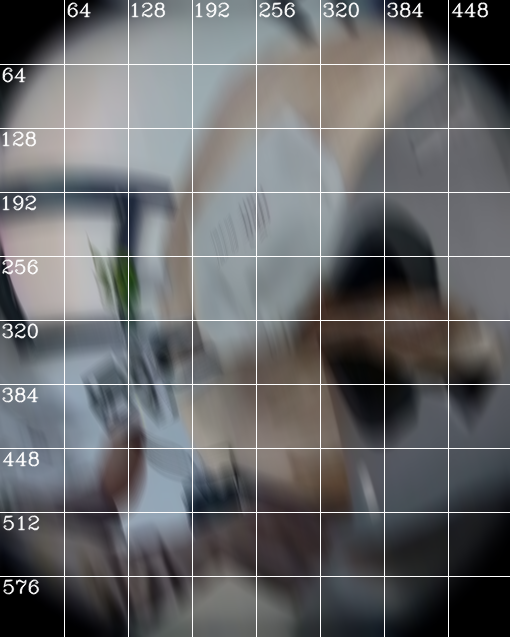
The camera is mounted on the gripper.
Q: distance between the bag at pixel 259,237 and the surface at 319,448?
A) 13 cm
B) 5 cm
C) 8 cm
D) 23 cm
D) 23 cm
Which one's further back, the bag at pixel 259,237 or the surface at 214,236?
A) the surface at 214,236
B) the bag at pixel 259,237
A) the surface at 214,236
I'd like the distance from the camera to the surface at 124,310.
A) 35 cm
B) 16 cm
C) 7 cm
A) 35 cm
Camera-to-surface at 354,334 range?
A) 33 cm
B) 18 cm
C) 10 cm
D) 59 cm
C) 10 cm
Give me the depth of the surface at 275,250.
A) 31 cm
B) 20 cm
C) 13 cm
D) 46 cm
C) 13 cm
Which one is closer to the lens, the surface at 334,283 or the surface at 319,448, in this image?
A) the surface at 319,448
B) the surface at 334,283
B) the surface at 334,283
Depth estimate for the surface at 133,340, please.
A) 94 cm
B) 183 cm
A) 94 cm
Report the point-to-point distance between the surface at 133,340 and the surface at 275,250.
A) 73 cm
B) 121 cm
B) 121 cm
